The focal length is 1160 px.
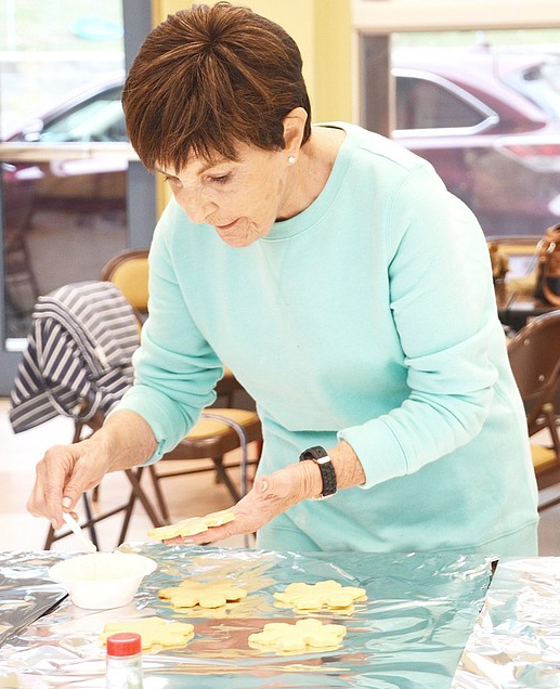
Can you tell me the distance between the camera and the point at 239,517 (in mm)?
1526

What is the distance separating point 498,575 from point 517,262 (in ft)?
14.6

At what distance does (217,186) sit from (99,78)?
491cm

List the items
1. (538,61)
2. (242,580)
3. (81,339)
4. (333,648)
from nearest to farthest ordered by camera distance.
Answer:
(333,648)
(242,580)
(81,339)
(538,61)

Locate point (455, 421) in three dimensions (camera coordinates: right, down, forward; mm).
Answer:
(246, 109, 1626)

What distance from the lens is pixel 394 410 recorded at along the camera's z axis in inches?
65.0

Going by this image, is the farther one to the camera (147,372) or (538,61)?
(538,61)

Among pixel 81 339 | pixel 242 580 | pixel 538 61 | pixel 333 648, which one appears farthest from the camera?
pixel 538 61

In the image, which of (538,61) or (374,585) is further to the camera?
(538,61)

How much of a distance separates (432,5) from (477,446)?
453cm

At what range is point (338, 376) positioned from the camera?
1700 mm

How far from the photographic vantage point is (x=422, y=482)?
1.75m

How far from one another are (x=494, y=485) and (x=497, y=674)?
525 millimetres

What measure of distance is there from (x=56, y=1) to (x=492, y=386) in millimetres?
5075

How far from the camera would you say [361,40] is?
6002mm

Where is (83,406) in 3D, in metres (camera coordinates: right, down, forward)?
(-0.60, 0.19, 3.57)

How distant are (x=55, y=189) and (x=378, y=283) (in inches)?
193

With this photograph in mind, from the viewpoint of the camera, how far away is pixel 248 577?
5.41ft

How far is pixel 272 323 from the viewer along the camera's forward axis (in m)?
1.72

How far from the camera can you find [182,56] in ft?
4.65

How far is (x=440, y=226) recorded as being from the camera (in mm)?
1613

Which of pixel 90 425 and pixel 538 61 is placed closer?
pixel 90 425

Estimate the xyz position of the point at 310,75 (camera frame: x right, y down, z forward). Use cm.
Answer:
(15, -135, 578)
